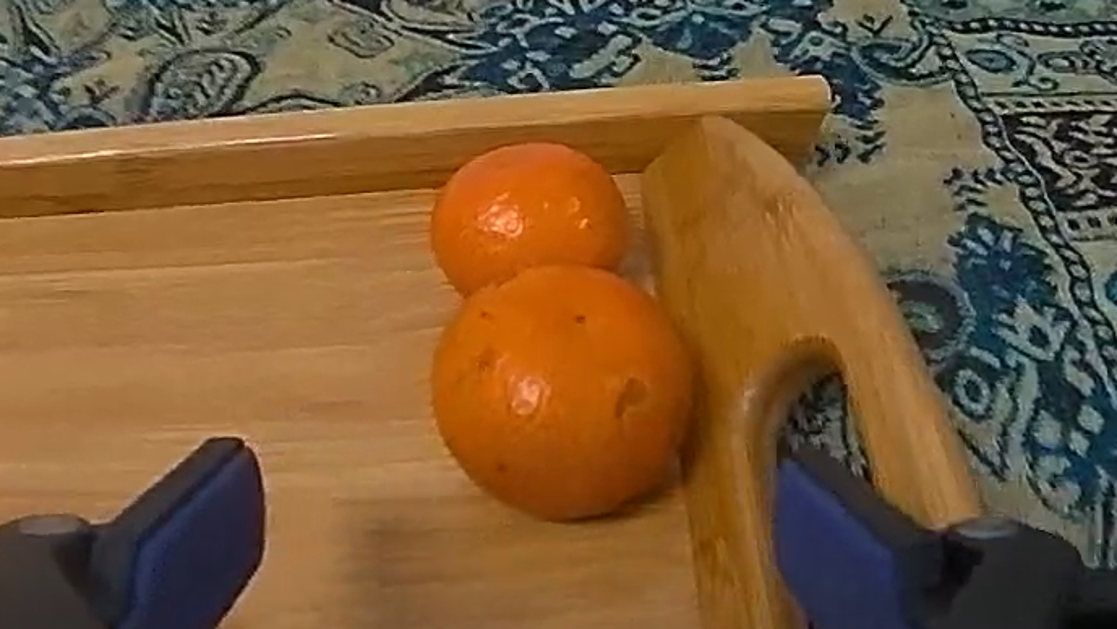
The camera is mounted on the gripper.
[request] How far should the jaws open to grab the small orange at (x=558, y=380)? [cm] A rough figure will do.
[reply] approximately 4 cm
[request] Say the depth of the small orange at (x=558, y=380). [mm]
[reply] approximately 184 mm
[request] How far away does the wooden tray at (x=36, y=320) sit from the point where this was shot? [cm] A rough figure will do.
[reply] approximately 25 cm
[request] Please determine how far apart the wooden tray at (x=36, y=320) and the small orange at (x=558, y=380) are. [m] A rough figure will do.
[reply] approximately 0.13 m
